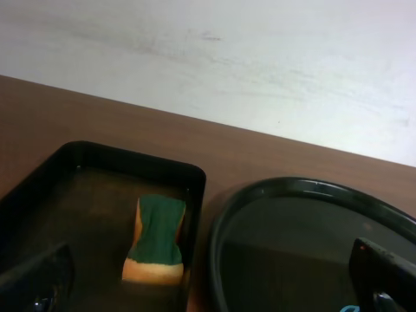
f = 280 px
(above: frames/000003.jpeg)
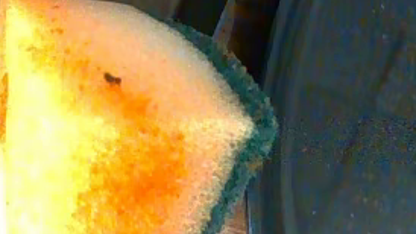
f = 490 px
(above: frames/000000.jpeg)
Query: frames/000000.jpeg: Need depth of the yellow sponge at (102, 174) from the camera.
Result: 6.7 centimeters
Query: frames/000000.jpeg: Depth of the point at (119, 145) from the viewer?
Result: 6.6 centimeters
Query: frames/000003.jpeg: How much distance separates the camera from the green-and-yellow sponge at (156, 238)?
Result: 27.6 centimeters
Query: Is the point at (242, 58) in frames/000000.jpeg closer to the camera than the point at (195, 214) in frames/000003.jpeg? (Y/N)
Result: Y
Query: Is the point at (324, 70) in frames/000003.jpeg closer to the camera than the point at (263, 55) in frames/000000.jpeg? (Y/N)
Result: N
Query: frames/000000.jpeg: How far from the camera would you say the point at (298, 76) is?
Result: 17.3 centimeters
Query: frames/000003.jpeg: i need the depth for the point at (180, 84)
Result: 59.4 centimeters
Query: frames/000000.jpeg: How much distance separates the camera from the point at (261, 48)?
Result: 16.7 centimeters
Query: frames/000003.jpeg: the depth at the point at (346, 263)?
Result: 33.8 centimeters
